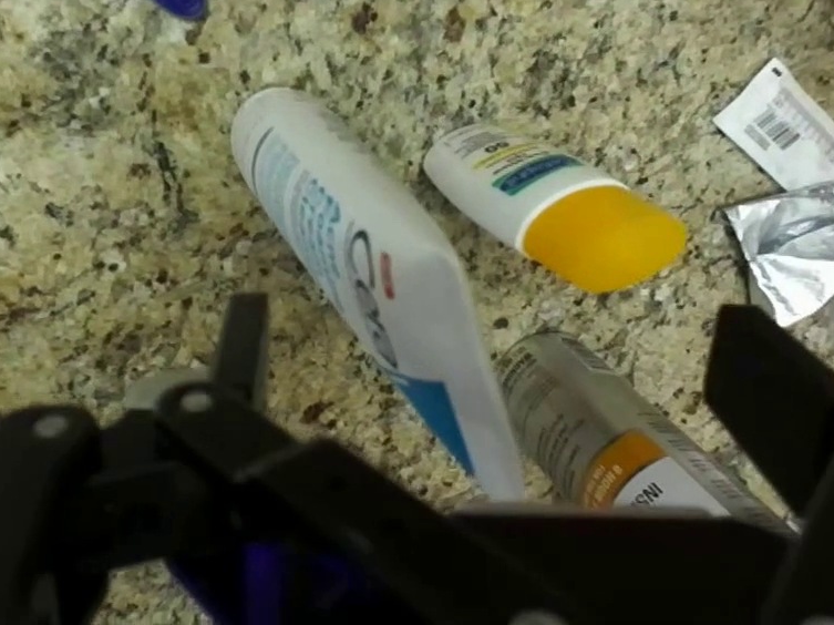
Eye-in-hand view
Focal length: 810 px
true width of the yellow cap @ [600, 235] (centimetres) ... 3.6
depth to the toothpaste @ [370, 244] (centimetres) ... 14.6
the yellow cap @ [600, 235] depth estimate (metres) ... 0.229
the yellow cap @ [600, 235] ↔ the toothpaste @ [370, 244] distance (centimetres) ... 10.7
